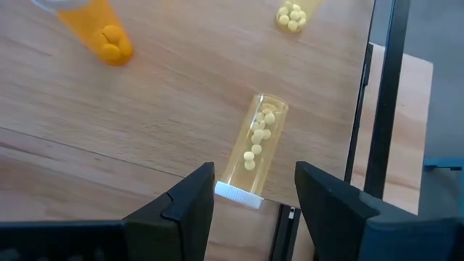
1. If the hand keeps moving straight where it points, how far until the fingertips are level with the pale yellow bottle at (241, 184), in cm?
2.7
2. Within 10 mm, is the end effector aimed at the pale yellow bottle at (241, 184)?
no
